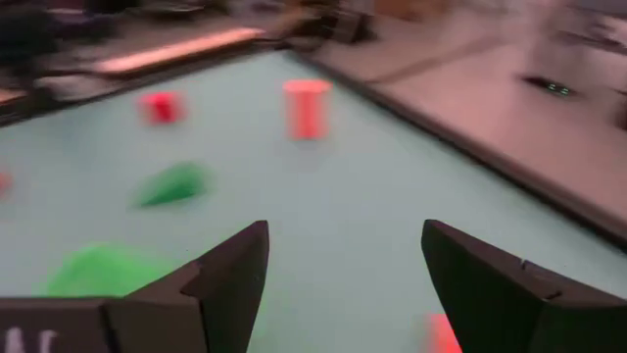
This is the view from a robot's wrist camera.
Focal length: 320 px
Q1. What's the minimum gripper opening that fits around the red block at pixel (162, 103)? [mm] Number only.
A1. 41

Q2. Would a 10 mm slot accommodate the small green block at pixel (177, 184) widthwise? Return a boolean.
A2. false

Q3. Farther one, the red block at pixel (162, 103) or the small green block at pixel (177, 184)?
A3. red block

